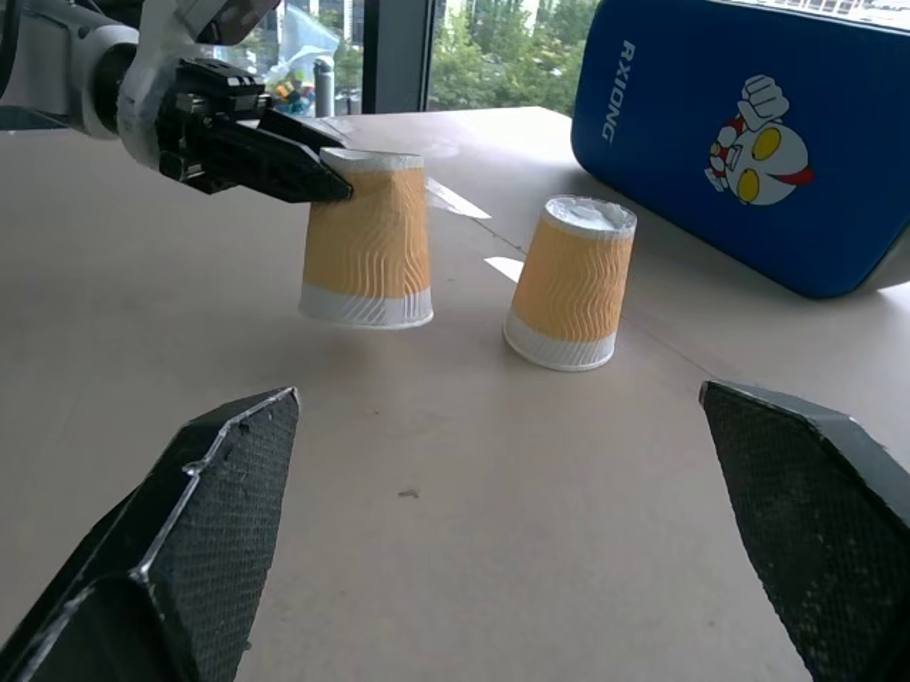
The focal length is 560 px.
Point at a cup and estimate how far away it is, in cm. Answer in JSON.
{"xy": [566, 304], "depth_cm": 31.7}
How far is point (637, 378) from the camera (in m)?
0.32
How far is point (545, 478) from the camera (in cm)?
25.3
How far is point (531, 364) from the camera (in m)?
0.33
